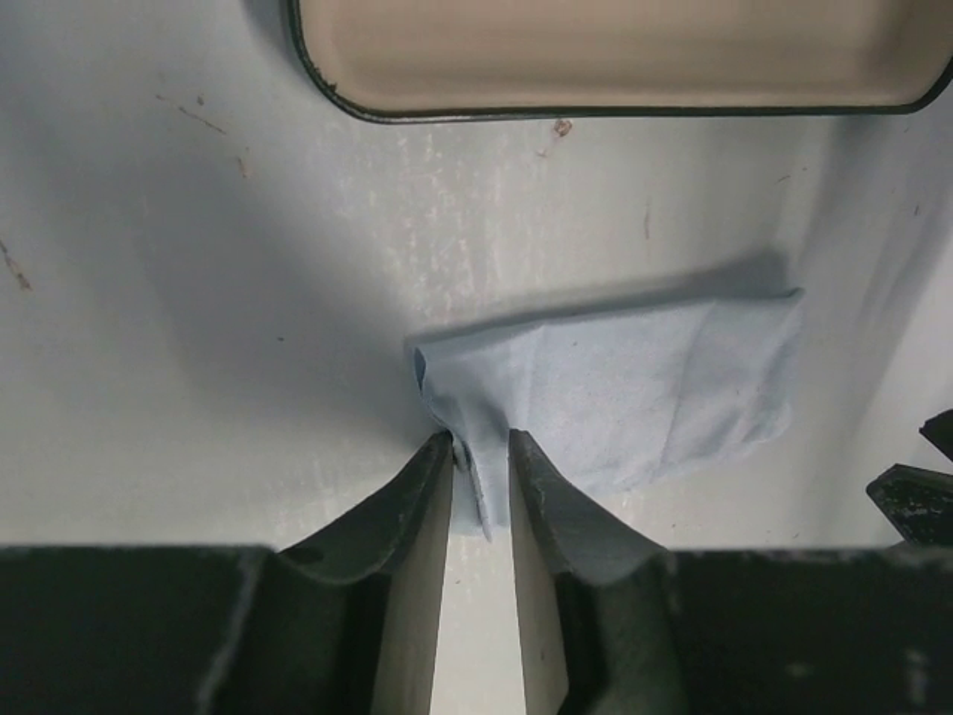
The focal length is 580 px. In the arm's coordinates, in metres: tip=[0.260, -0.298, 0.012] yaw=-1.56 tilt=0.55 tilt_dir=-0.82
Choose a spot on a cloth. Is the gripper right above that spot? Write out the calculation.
Cloth: at (641, 395)
Going straight down, the gripper lands at: (469, 425)
Gap right in the picture ≈ 0.056 m
Gap up in the picture ≈ -0.007 m (measured parallel to the ground, though from here the point appears above the landing spot)
Picture right, in the arm's axes = (cos(yaw), sin(yaw)) = (cos(-1.56), sin(-1.56)) = (0.011, -1.000)
Picture up, in the arm's axes = (-sin(yaw), cos(yaw)) = (1.000, 0.011)
Move = gap right × picture right + gap up × picture up = 0.056 × (0.011, -1.000) + (-0.007) × (1.000, 0.011) = (-0.006, -0.056) m
Goal = tip + move = (0.260, -0.298) + (-0.006, -0.056) = (0.254, -0.354) m
Distance to move = √((-0.006)² + (-0.056)²) = 0.056 m
Lined up (within 0.02 m)? 0.056 ≥ 0.02, so no
